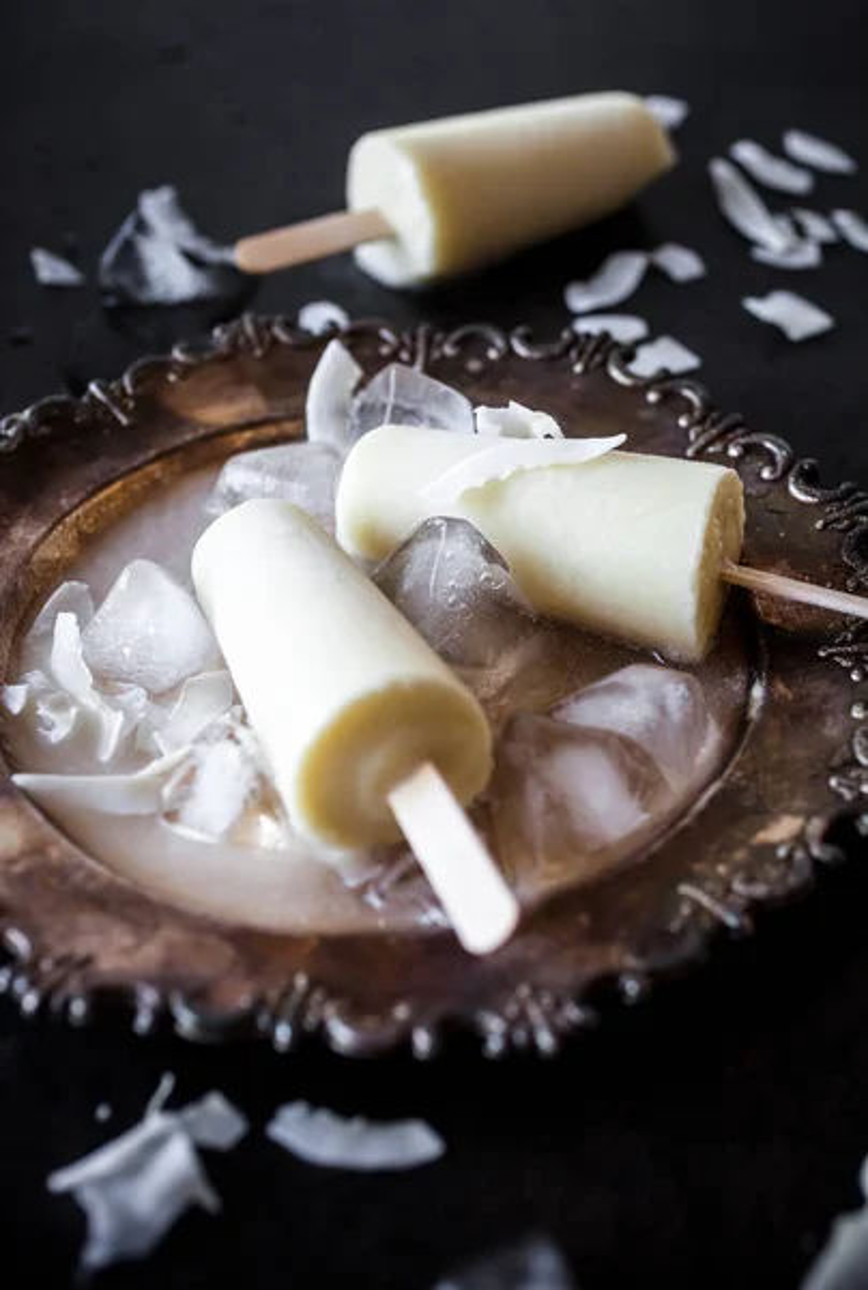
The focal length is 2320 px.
The width of the popsicle near column 351, row 706 is 36 millimetres.
Measured in 3D, the distance from the wooden popsicle stick near column 454, row 861 to the ice cube near column 568, row 800 is 32 millimetres.
The z-distance from the camera to the ice cube near column 568, row 800 is 430 millimetres.
From the image, the width of the wooden popsicle stick near column 454, row 861 is estimated at 11 millimetres.
